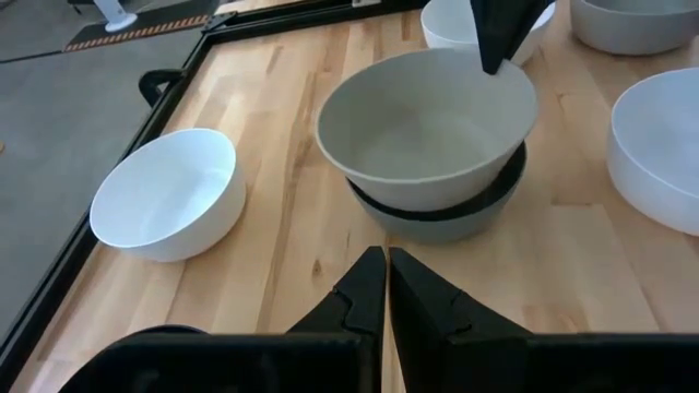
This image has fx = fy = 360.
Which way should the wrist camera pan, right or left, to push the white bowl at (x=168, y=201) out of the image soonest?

right

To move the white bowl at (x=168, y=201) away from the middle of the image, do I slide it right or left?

left

